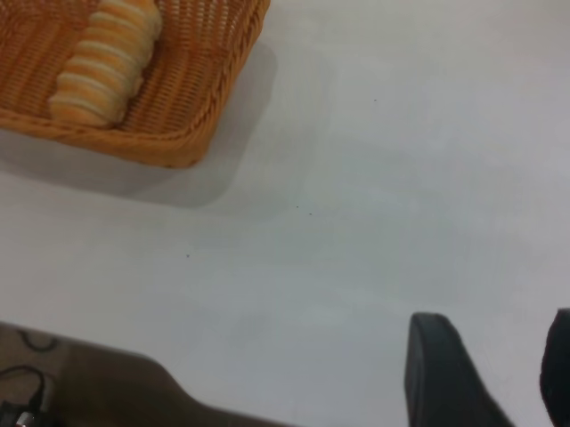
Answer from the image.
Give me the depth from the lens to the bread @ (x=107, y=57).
About 46.8 centimetres
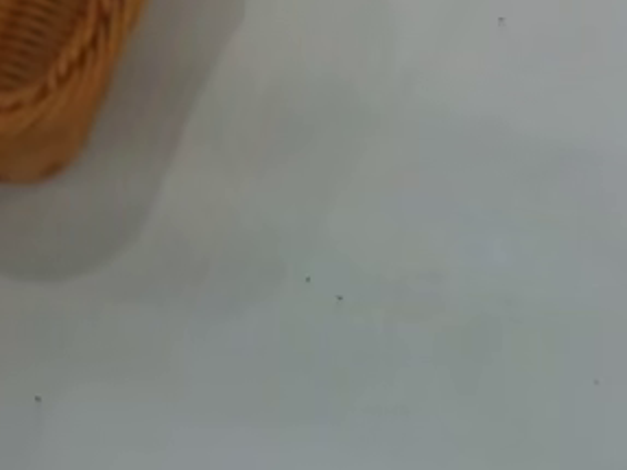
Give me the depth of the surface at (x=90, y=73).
About 43.1 centimetres
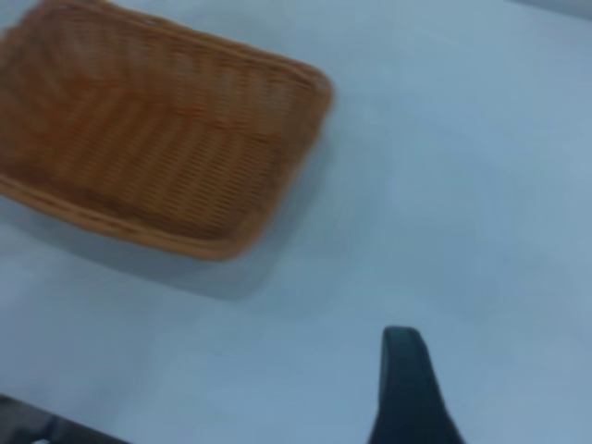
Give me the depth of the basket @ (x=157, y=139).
About 54.4 centimetres
